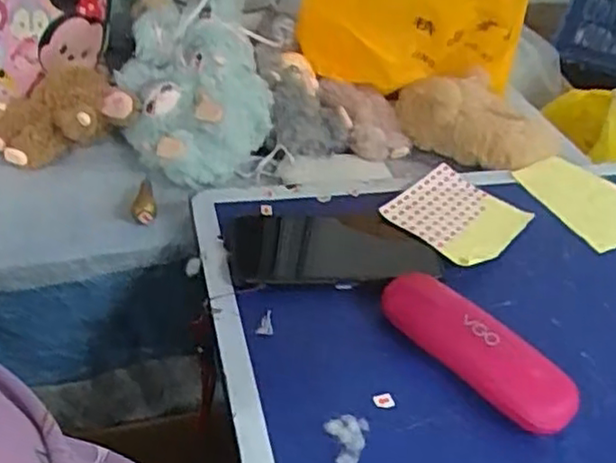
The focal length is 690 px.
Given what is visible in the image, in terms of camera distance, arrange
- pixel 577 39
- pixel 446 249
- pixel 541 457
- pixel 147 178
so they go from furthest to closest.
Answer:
pixel 577 39 > pixel 147 178 > pixel 446 249 > pixel 541 457

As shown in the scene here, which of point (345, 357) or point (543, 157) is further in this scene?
point (543, 157)

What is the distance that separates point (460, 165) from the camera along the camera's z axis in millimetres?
693

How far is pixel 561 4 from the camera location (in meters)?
1.679

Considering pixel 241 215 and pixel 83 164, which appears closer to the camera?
pixel 241 215

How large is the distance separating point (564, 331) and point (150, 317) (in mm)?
347

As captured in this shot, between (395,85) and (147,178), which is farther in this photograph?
(395,85)

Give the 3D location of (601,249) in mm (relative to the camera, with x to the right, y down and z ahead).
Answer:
(260, 16, 606)

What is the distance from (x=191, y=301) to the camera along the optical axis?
60.7cm

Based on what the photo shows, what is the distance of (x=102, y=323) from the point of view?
607 millimetres

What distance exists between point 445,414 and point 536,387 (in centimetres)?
6.2

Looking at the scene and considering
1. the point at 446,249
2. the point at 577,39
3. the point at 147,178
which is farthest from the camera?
the point at 577,39

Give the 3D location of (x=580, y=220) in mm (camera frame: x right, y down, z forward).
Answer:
(245, -10, 615)

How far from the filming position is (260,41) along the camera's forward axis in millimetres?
686

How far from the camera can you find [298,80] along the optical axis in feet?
2.205

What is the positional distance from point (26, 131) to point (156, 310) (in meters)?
0.196

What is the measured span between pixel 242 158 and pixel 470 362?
0.977 feet

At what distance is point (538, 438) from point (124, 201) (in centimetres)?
39.0

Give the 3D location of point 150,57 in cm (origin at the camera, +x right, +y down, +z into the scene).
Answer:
(-16.4, -18.2, 72.7)

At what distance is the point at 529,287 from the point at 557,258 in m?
0.054

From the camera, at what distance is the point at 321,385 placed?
17.65 inches

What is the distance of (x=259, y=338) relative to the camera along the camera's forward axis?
0.480m

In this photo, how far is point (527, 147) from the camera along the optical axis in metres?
0.677
